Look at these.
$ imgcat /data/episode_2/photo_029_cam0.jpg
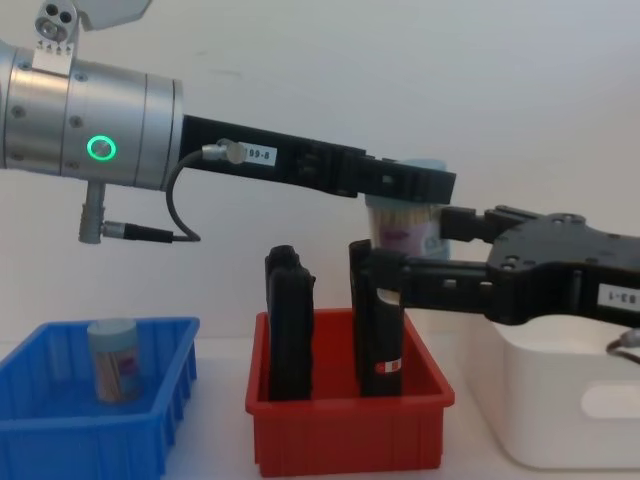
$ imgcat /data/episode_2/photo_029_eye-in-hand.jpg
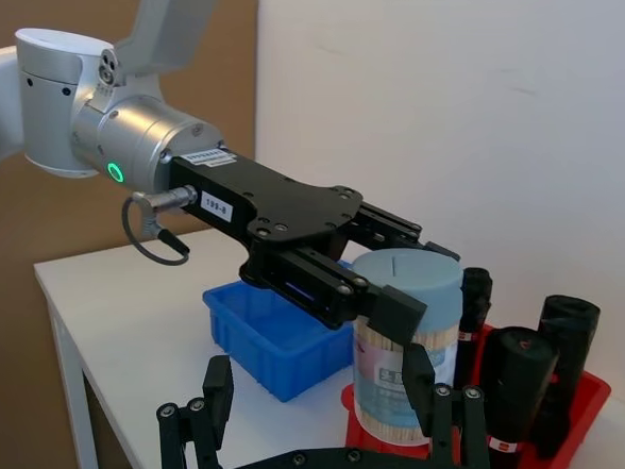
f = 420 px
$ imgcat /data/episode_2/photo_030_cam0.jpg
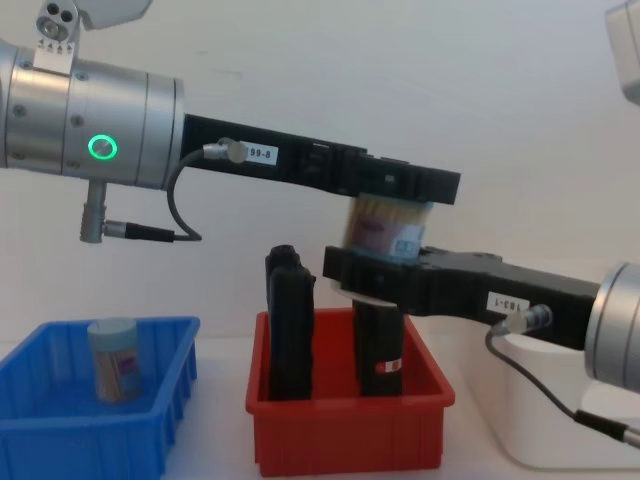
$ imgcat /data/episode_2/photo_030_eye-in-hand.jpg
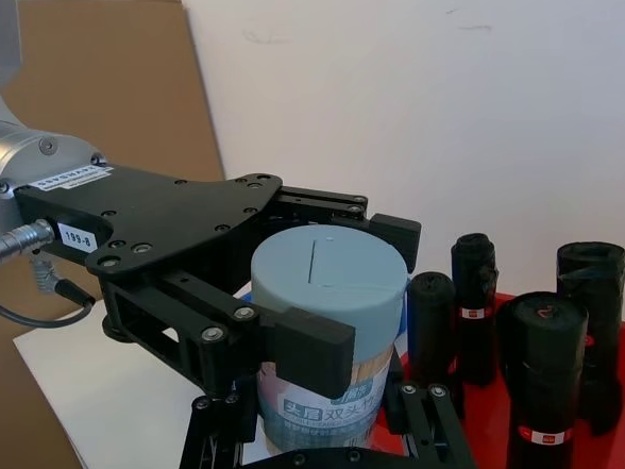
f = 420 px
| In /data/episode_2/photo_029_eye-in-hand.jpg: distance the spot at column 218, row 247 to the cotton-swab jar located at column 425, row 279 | 712 mm. |
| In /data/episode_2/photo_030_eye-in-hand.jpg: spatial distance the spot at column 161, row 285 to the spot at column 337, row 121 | 584 mm. |
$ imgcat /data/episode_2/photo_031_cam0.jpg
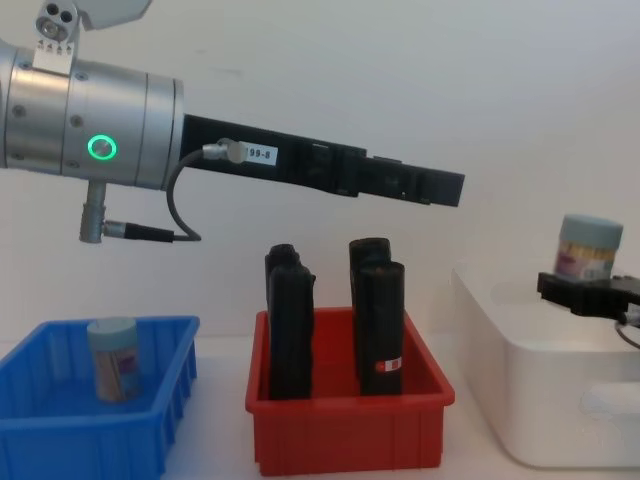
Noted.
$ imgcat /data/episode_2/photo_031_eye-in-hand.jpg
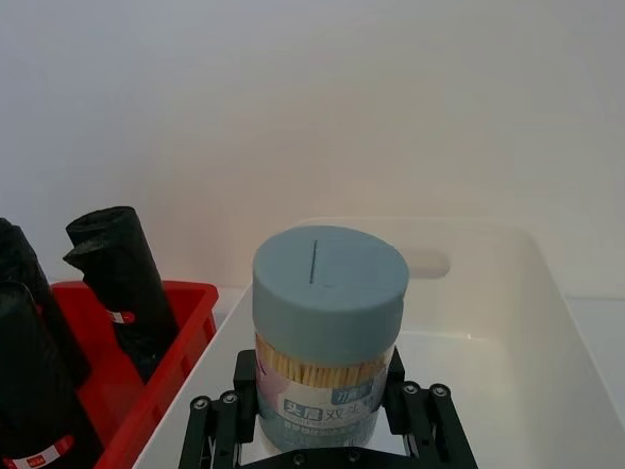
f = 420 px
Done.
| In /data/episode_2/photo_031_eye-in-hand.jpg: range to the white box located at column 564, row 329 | 231 mm. |
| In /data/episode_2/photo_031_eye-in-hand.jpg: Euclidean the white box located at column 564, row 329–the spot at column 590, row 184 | 178 mm. |
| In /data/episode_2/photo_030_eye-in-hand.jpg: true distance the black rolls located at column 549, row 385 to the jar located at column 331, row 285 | 236 mm. |
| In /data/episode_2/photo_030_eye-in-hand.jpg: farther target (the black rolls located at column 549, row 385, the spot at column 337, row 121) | The spot at column 337, row 121. |
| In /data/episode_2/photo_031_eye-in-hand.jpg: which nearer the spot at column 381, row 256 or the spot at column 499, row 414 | The spot at column 381, row 256. |
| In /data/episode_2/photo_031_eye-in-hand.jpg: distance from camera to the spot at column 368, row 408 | 128 mm. |
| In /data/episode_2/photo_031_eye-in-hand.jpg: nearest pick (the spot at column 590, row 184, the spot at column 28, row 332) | The spot at column 28, row 332. |
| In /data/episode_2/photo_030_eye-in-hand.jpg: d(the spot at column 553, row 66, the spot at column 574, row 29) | 37 mm. |
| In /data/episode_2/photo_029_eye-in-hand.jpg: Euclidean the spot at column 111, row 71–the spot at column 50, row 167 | 77 mm. |
